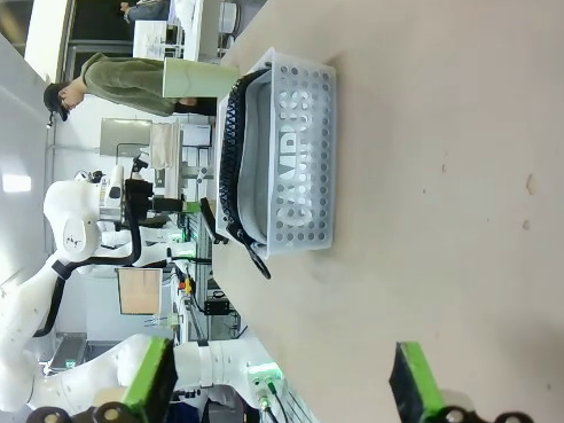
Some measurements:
> The spot at pixel x=96, y=46 and the white lattice basket located at x=310, y=110: distance?
(A) 120.1 centimetres
(B) 501.6 centimetres
(C) 193.4 centimetres
(D) 311.5 centimetres
(B) 501.6 centimetres
> The spot at pixel x=349, y=265 and the pale green tumbler located at x=201, y=78: distance?
(A) 59.6 centimetres
(B) 27.5 centimetres
(A) 59.6 centimetres
> The spot at pixel x=292, y=119 and the spot at pixel x=166, y=138: distance?
(A) 207.9 centimetres
(B) 299.1 centimetres
(A) 207.9 centimetres
> The spot at pixel x=508, y=390 and the spot at pixel x=14, y=57: distance?
(A) 141.1 centimetres
(B) 422.2 centimetres
(C) 203.3 centimetres
(D) 293.0 centimetres
(B) 422.2 centimetres
> How far does the camera sit from the pale green tumbler located at x=201, y=78?
(A) 120.1 centimetres
(B) 83.7 centimetres
(C) 58.3 centimetres
(B) 83.7 centimetres
> Along the viewing direction, how far away is the spot at pixel x=425, y=36?
(A) 28.7 centimetres
(B) 17.9 centimetres
(A) 28.7 centimetres
> From where this photo was taken, how far away is the white lattice basket located at x=310, y=110?
(A) 85.5 centimetres
(B) 21.2 centimetres
(C) 10.5 centimetres
(D) 42.5 centimetres
(D) 42.5 centimetres
> I'd like the distance from the camera to the spot at pixel x=96, y=46.
(A) 861.6 centimetres
(B) 445.5 centimetres
(B) 445.5 centimetres
